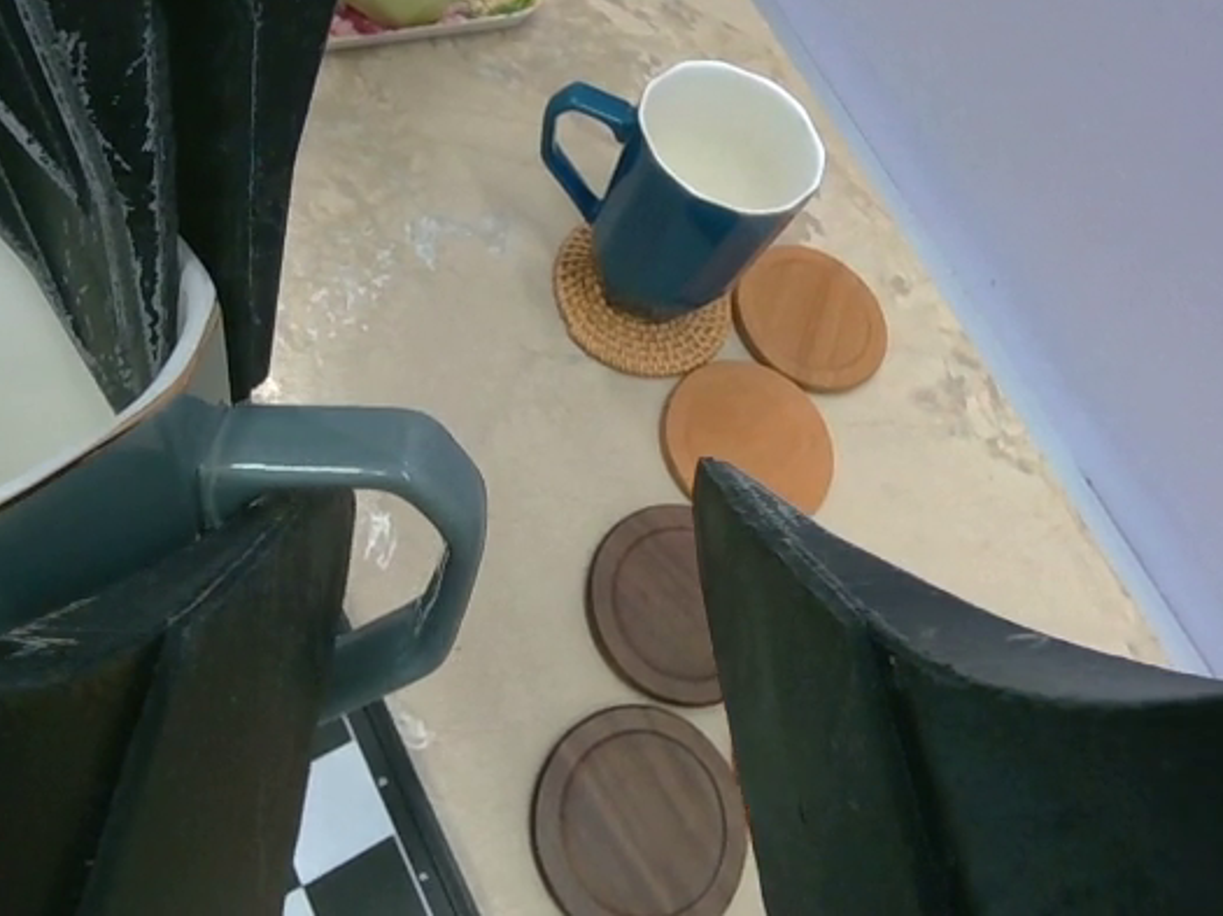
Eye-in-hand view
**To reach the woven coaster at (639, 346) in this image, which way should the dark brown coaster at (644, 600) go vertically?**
up

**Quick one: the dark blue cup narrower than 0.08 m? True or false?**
False.

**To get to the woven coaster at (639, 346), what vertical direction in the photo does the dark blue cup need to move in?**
down

